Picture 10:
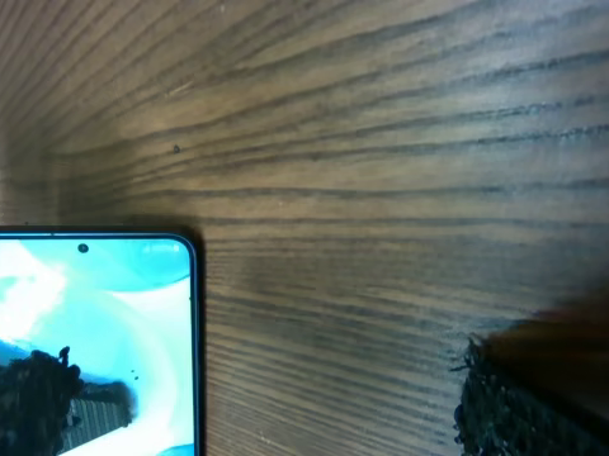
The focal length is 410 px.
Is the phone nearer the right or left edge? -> Left
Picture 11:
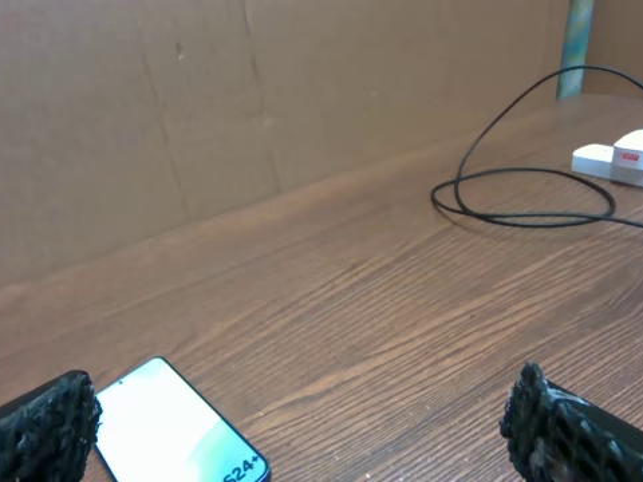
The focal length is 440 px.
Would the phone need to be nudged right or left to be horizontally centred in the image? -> Right
